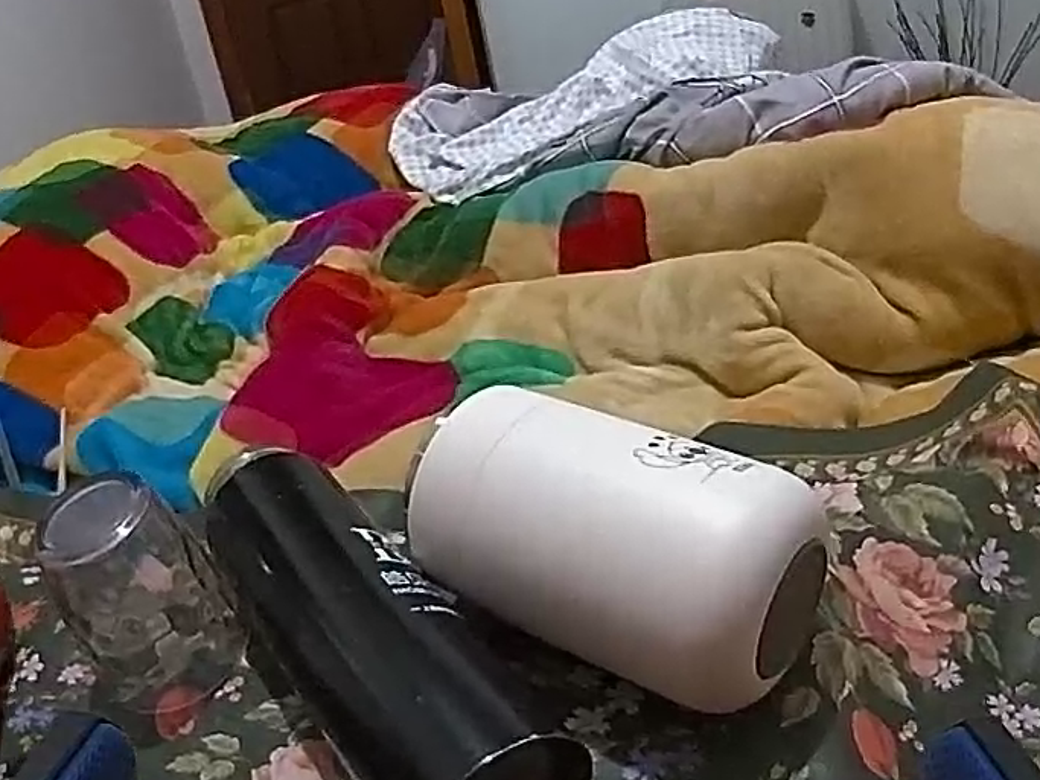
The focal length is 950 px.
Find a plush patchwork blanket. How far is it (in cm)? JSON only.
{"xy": [157, 305], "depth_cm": 85.7}
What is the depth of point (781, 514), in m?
0.278
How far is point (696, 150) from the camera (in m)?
0.778
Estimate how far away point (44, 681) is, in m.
0.394
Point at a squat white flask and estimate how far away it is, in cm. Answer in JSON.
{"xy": [666, 559], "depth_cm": 27.9}
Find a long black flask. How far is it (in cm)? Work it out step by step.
Pixel: (369, 642)
Edge pixels: (309, 711), (456, 602)
Span in pixels = sqrt((456 - 309)**2 + (711 - 602)**2) = 183 px
Real span ~ 6.1 cm
Depth = focal length * real span / span in pixels = 950 * 6.1 / 183 = 31.7 cm
